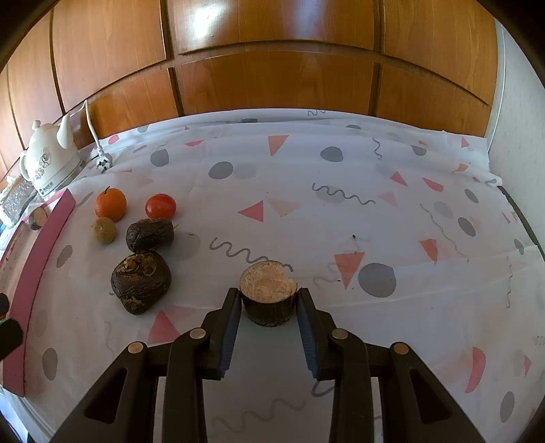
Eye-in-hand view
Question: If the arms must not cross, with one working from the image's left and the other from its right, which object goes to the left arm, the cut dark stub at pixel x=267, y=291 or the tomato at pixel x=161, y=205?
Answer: The tomato

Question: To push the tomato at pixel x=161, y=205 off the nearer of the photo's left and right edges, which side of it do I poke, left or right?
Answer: Right

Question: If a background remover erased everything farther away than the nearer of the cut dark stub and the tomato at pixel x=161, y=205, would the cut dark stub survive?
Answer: Yes

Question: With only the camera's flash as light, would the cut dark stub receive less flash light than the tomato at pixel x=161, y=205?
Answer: No

